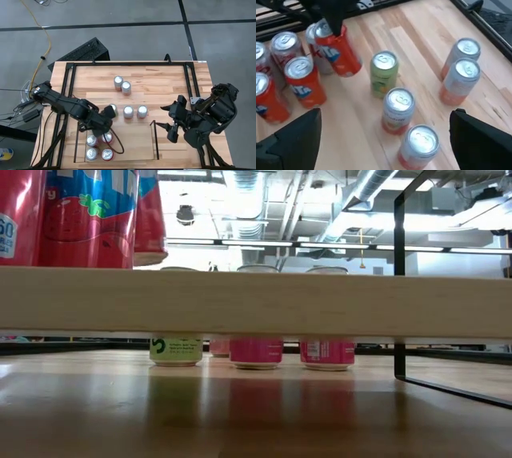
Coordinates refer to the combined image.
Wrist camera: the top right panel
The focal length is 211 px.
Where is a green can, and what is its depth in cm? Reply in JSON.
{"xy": [384, 71], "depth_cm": 47.0}
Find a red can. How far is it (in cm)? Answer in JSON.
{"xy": [341, 53], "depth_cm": 41.2}
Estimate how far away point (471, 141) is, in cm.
8.6
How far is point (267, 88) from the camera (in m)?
0.39
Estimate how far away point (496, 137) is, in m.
0.08
